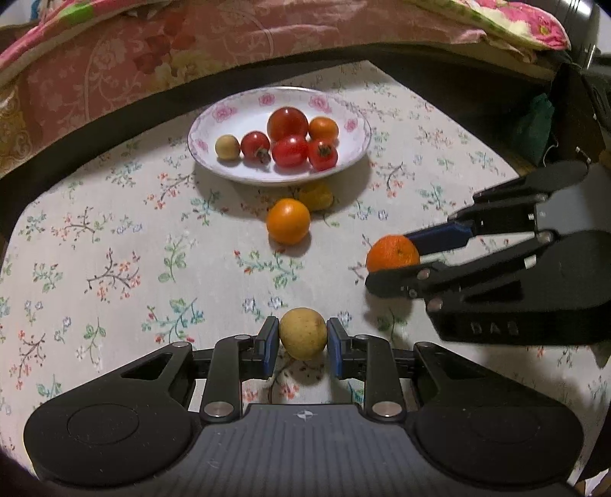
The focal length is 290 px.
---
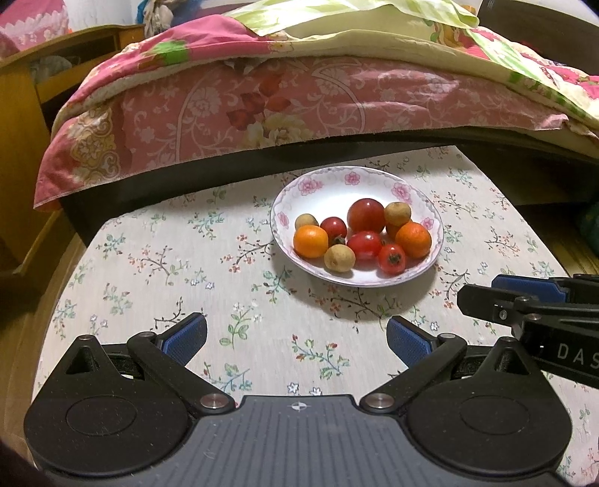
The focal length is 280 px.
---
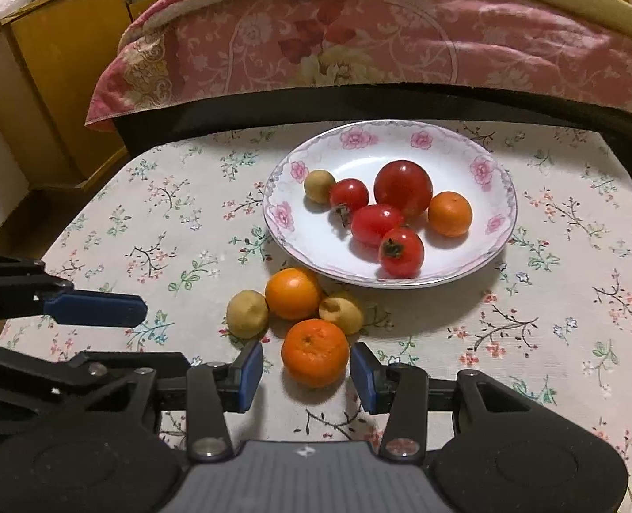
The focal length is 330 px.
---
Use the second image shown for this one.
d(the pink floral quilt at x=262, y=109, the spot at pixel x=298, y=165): 9.4 cm
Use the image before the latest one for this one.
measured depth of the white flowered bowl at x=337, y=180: 34.5 cm
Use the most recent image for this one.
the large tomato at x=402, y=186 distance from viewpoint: 21.3 cm
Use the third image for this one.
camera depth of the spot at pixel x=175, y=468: 4.3 cm
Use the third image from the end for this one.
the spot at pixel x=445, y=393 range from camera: 6.1 cm
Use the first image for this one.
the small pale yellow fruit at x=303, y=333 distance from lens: 14.6 cm
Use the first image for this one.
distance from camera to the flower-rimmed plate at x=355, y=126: 27.8 cm
